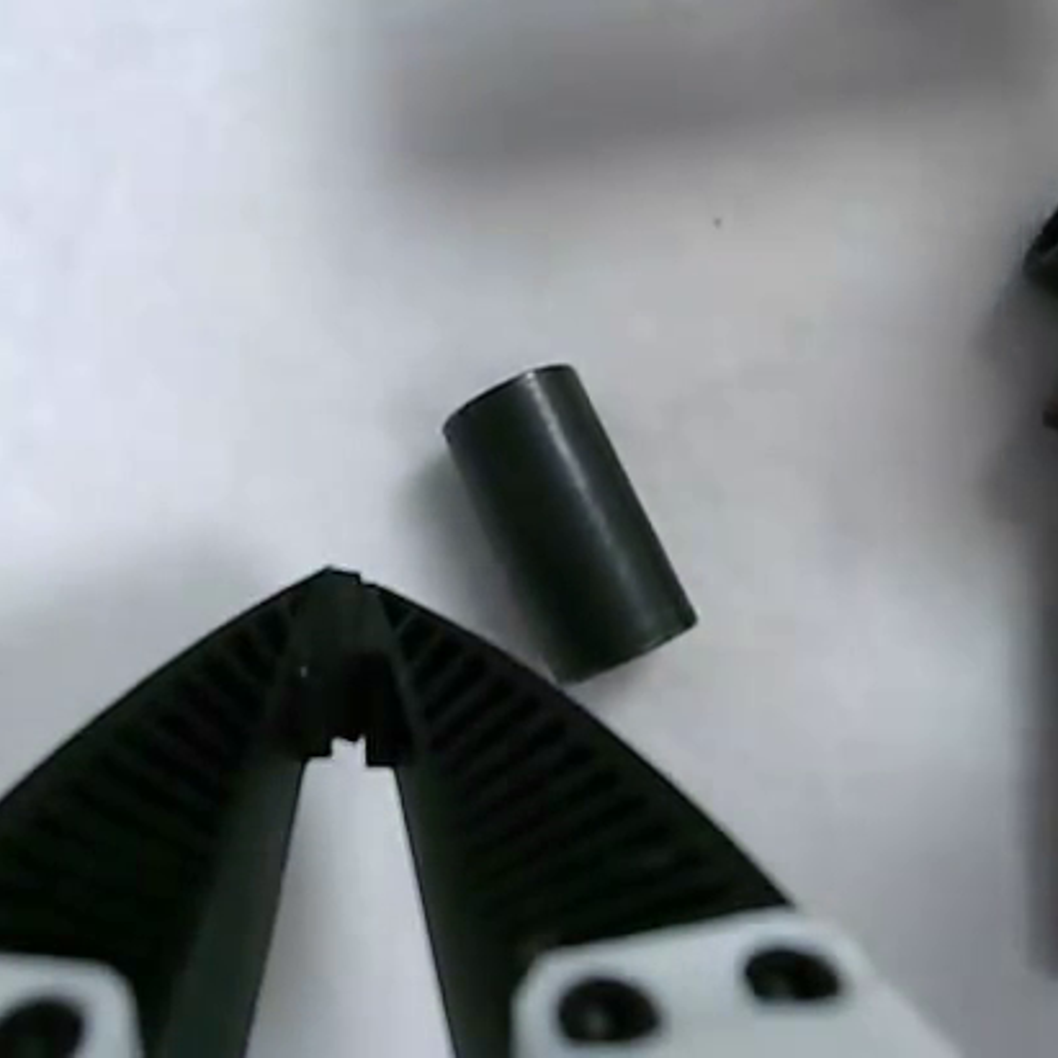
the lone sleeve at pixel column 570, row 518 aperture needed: 1.7 centimeters.
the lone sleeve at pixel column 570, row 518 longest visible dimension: 3.5 centimeters.
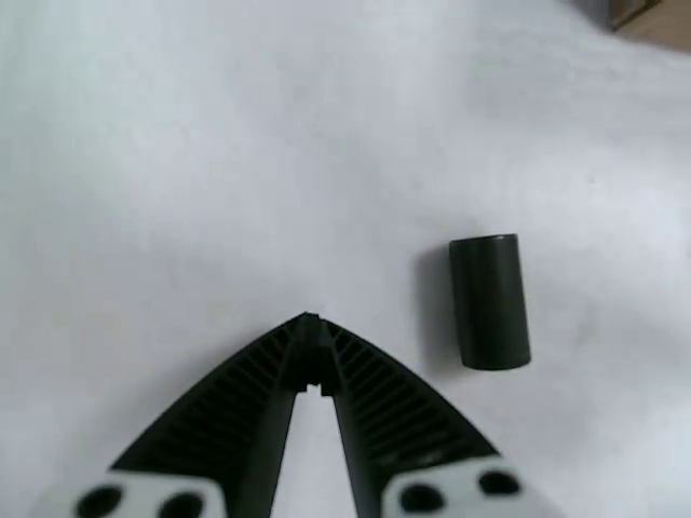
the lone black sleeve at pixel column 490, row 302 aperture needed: 1.8 centimeters.
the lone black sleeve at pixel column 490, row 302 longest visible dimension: 3.5 centimeters.
